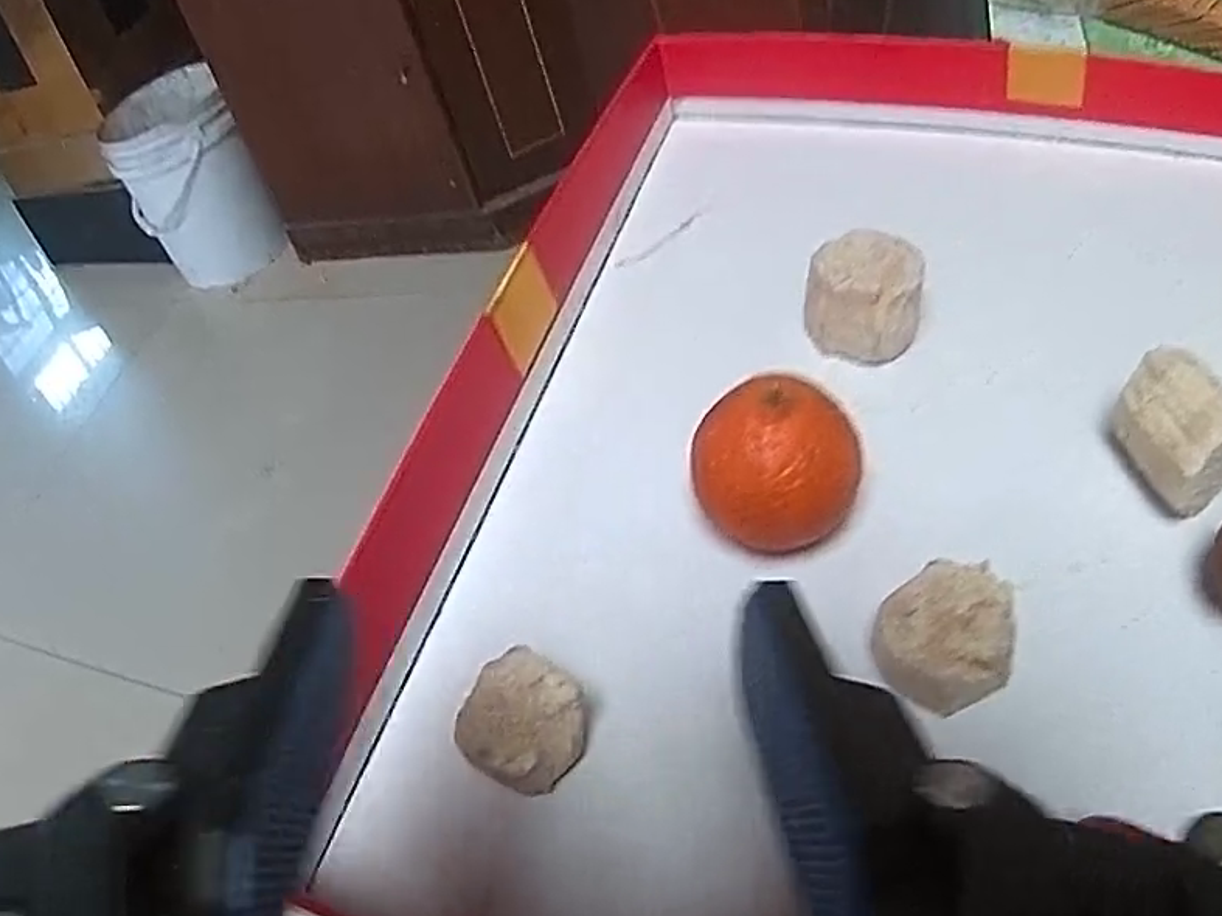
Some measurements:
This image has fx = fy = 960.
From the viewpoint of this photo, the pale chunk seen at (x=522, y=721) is 151 millimetres away.
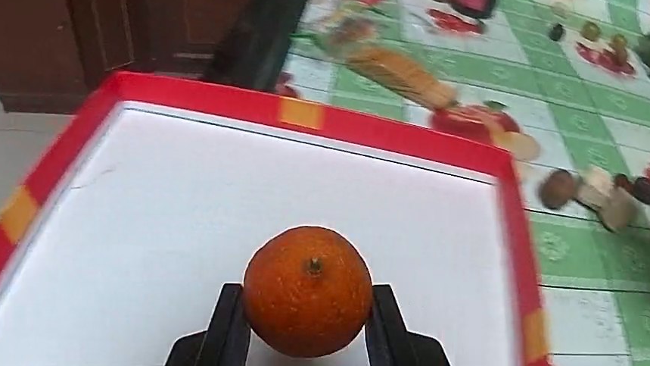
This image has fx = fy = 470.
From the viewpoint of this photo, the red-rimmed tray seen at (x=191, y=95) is 288 millimetres away.
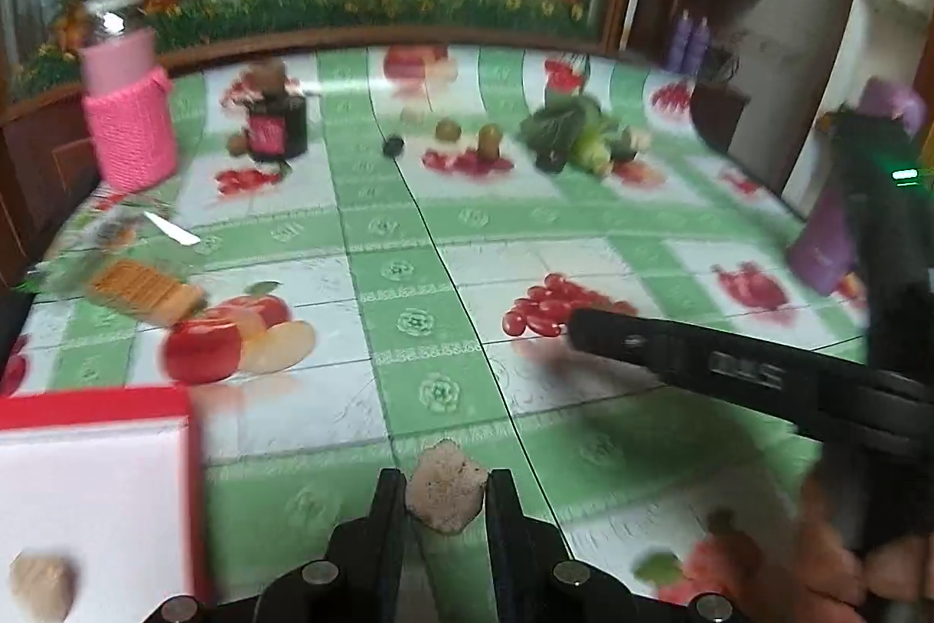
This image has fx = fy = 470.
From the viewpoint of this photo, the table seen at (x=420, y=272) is 292 millimetres away.
